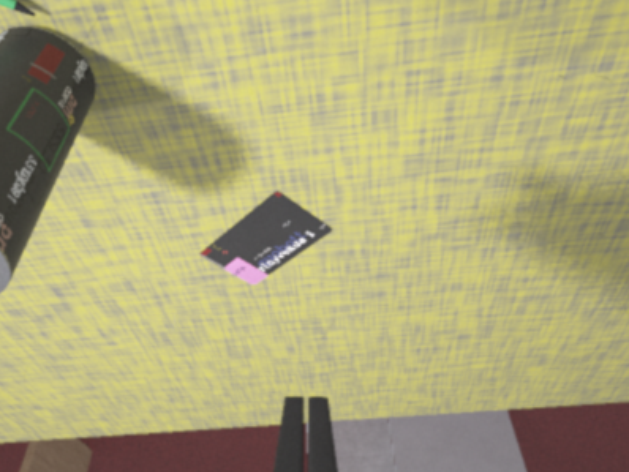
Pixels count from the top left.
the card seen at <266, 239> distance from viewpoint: 36.1 centimetres
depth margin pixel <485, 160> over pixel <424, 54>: 5.3 centimetres
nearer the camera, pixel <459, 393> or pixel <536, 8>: pixel <536, 8>
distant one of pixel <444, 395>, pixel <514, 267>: pixel <444, 395>
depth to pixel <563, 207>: 35.4 centimetres
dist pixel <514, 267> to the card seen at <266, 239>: 19.3 centimetres
